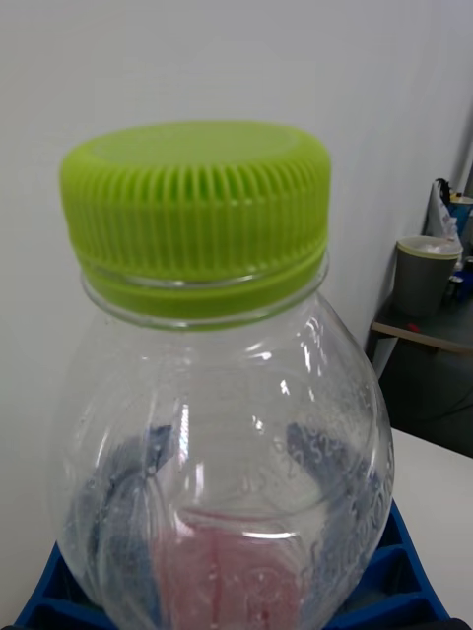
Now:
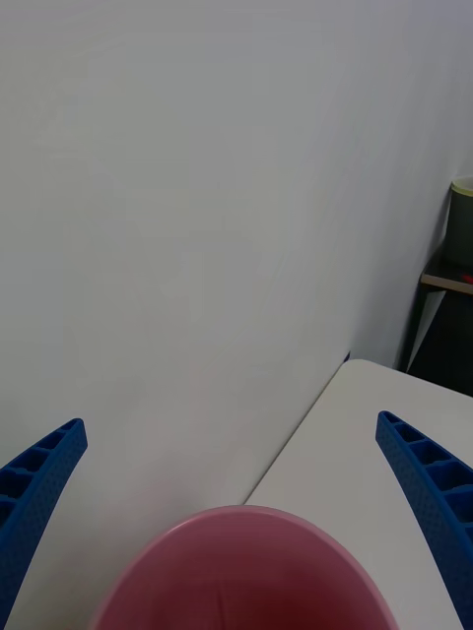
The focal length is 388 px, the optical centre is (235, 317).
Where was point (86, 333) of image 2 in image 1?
[79, 369]
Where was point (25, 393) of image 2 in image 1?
[27, 417]
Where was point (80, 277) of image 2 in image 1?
[79, 325]
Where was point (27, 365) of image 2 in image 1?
[32, 395]
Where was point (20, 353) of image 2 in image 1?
[28, 385]
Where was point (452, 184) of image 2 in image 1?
[398, 243]
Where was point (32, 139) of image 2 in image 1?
[55, 225]
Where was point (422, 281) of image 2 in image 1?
[372, 328]
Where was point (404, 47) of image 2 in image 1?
[346, 139]
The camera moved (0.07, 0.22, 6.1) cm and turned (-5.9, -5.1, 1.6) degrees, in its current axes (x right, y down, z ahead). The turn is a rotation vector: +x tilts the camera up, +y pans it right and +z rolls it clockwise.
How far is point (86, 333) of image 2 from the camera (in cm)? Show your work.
In image 1: (79, 369)
Lens distortion: small
With the camera's turn undone = (79, 369) rotated by (5.9, 5.1, -1.6) degrees = (120, 331)
Disparity in x = 120 - 86 = 34 px
Pixels from centre = 120 - 235 = -115 px
Depth = (focal length * move right - pixels from centre * move ahead) / disparity = (388 * 0.07 - (-115) * 6.1) / 34 = (27.16 - (-701.5)) / 34 = 728.66 / 34 = 21.4 cm
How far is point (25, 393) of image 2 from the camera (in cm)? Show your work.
In image 1: (27, 417)
Lens distortion: small
With the camera's turn undone = (27, 417) rotated by (5.9, 5.1, -1.6) degrees = (75, 377)
Disparity in x = 75 - 25 = 50 px
Pixels from centre = 75 - 235 = -160 px
Depth = (focal length * move right - pixels from centre * move ahead) / disparity = (388 * 0.07 - (-160) * 6.1) / 50 = (27.16 - (-976)) / 50 = 1003.16 / 50 = 20.1 cm
